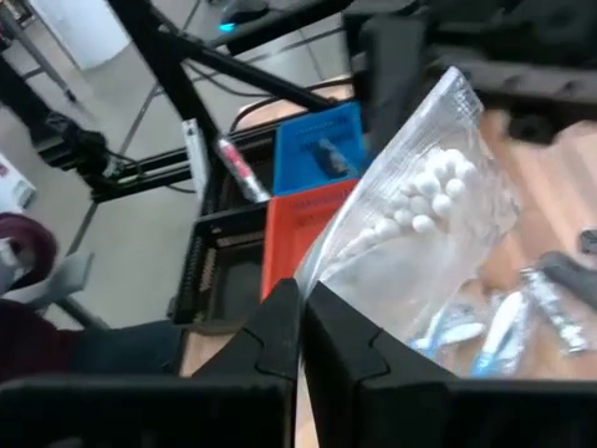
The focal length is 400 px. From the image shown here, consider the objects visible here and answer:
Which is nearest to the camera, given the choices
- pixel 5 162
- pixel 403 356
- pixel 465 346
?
pixel 403 356

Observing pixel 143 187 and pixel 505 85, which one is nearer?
pixel 505 85

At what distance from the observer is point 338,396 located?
7.0 cm

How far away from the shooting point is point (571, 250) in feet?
1.295

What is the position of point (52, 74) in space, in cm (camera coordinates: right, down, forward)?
(-224.8, -137.4, 347.7)

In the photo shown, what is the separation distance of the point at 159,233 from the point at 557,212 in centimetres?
169.4

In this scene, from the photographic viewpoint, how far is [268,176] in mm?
612

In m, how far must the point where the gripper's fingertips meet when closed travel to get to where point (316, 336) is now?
0.027

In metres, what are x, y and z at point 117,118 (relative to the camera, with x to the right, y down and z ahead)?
(-1.386, -0.805, 2.965)

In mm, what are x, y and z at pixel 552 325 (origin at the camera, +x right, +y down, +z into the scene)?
(212, 85, 356)

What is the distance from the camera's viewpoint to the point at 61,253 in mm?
2013

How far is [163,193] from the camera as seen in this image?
205.3cm

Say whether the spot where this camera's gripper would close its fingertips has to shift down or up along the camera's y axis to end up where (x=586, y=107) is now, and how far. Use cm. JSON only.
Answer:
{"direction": "up", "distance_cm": 6.5}

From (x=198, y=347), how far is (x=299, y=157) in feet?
0.997

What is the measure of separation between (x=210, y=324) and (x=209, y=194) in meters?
0.207

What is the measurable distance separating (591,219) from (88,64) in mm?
4361

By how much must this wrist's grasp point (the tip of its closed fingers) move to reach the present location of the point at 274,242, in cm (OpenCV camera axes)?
(-2.8, 0.1, 34.2)

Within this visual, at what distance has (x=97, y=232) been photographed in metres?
2.034

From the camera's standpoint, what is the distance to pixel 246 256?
51.9cm

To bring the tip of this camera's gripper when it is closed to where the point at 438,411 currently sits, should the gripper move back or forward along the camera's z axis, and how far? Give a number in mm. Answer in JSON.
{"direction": "back", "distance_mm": 70}

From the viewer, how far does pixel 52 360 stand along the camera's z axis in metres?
0.604

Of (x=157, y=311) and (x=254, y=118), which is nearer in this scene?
(x=254, y=118)

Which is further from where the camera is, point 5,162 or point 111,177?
point 5,162

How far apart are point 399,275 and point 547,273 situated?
32.0cm

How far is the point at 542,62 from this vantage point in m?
0.169

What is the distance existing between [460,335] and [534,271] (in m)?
0.094

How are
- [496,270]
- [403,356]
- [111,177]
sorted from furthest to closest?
[111,177] > [496,270] > [403,356]
